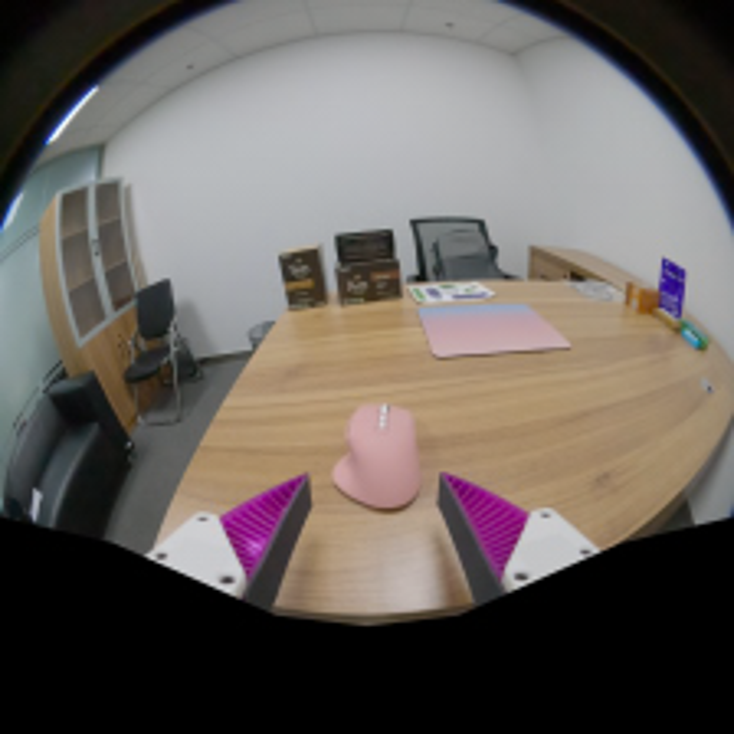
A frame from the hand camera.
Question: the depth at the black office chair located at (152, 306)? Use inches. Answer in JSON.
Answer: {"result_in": 61.9}

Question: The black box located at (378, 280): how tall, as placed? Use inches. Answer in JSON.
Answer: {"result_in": 3.6}

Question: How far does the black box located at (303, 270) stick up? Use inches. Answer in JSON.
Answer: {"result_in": 5.2}

